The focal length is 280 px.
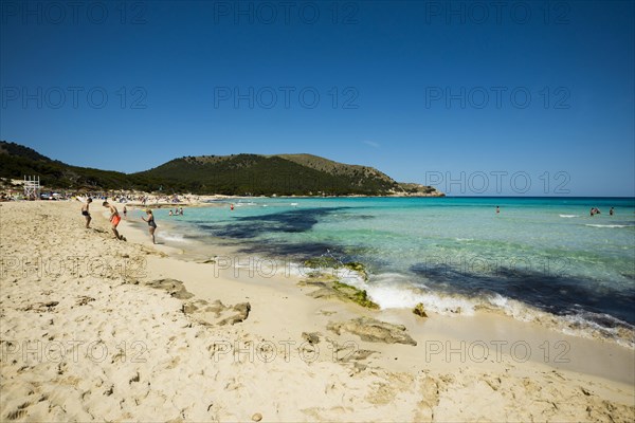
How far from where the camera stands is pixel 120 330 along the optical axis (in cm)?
531

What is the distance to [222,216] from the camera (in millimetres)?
40844

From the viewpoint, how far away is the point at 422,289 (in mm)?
9789

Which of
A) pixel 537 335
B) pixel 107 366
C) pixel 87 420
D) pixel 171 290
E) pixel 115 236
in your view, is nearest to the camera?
pixel 87 420

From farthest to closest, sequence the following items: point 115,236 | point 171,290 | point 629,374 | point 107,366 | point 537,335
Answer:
1. point 115,236
2. point 171,290
3. point 537,335
4. point 629,374
5. point 107,366

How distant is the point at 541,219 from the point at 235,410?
47160 mm

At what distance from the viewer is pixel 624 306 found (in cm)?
869

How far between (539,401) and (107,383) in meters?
6.36

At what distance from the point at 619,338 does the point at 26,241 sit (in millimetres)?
20286

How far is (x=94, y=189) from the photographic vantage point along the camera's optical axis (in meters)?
76.8

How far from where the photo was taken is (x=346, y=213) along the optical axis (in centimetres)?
4919

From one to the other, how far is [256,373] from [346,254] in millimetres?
11251

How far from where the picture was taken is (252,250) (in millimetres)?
16531

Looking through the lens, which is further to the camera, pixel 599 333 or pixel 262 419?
pixel 599 333

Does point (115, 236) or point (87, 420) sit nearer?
point (87, 420)

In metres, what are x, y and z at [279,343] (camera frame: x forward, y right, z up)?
(5.76, -0.78, -2.72)

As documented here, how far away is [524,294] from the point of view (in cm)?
959

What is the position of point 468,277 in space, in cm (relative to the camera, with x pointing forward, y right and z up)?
(1138, 616, -270)

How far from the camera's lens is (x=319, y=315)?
24.5 ft

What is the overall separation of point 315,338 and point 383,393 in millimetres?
2094

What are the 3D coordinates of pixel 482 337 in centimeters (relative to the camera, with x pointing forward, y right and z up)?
(672, 397, -305)

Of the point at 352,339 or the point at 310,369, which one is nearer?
the point at 310,369

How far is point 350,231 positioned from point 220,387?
21670mm
